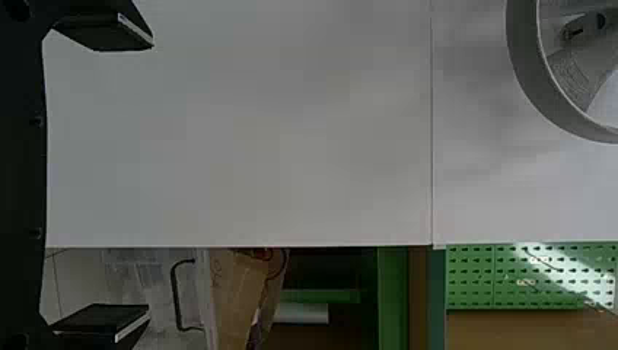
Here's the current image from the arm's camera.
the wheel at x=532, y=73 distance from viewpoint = 33 centimetres
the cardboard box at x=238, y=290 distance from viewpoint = 85 centimetres
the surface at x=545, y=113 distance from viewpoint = 36 centimetres
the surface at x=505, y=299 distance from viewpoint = 133 centimetres
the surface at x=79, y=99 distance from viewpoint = 50 centimetres
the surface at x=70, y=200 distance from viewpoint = 51 centimetres
